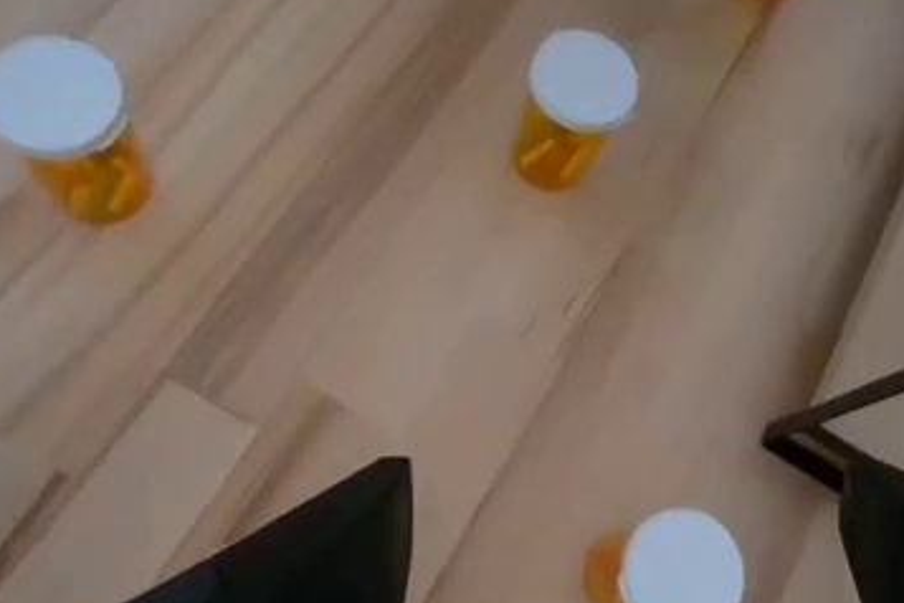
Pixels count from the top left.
Would the bottle at (x=49, y=95) be cut away before the middle if you cropped the photo bit by bit from its right side?
no

Which of the image's two halves, left or right, should you print if you want the white cap at (x=679, y=558) in the print?
right

Leave the leftmost of the two items and take the other. Which one gets taken, the bottle at (x=49, y=95) or the white cap at (x=679, y=558)?
the white cap

